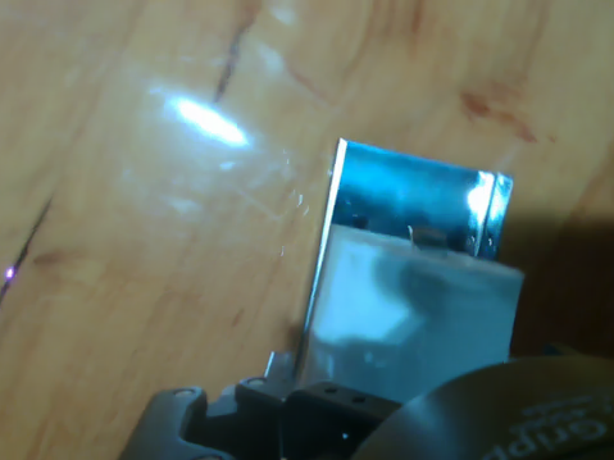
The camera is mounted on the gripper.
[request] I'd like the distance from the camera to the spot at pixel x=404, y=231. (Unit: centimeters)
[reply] 34.5 cm
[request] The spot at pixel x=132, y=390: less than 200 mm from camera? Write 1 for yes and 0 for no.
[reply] 0
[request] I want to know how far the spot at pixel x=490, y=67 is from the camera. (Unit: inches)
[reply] 13.5 in
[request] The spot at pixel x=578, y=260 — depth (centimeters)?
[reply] 35.3 cm
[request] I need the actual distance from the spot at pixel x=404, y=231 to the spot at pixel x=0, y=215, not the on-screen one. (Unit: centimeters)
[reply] 23.5 cm
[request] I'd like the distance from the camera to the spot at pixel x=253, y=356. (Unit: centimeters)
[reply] 35.1 cm
